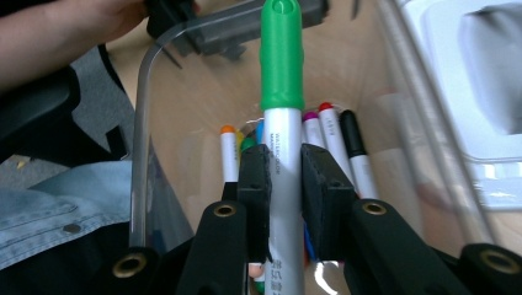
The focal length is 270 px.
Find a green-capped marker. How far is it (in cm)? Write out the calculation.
Location: (281, 57)
Edge pixels: (260, 55), (303, 55)
Size in the image = 303 - 260 = 43 px
Real size ≈ 1.7 cm
Distance from the camera = focal length × real size / size in the image = 270 × 1.7 / 43 = 10.7 cm
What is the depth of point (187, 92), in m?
0.214
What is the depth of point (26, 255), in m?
0.241
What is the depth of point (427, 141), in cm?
12.5
